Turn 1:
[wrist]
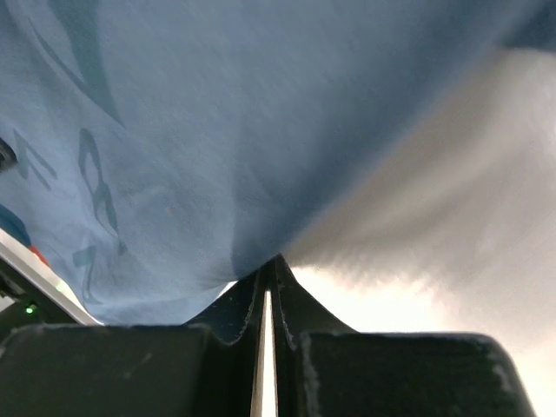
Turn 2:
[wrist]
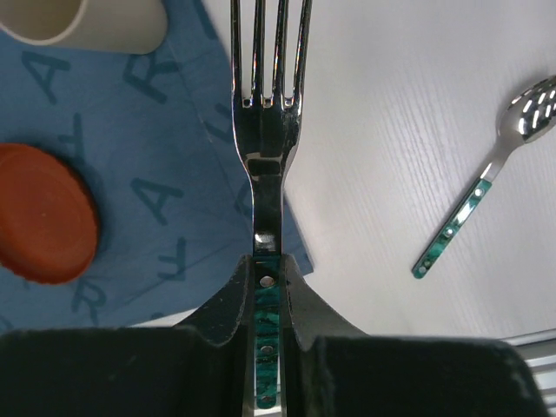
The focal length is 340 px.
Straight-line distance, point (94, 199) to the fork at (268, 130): 33.3 cm.
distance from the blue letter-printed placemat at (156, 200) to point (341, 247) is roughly 21.0 cm
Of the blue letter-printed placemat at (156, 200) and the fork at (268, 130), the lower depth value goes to the fork.
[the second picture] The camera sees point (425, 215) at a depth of 33.7 cm.
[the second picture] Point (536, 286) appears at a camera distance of 33.6 cm.
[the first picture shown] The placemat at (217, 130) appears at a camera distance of 11.6 cm.
